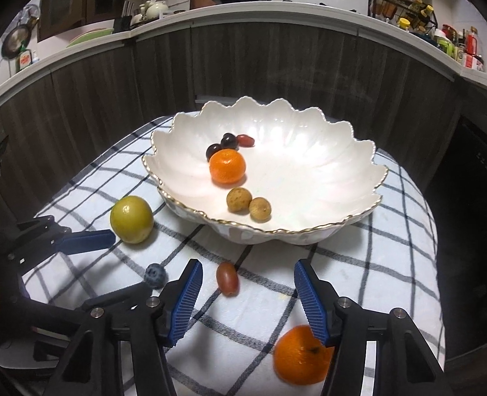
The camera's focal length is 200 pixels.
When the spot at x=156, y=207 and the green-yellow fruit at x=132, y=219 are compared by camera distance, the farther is the spot at x=156, y=207.
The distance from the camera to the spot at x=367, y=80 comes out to forty-six centimetres.
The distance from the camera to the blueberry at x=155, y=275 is fifteen centimetres.
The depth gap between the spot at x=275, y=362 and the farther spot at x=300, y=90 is forty-nine centimetres.
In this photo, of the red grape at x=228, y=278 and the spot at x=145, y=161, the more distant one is the spot at x=145, y=161.
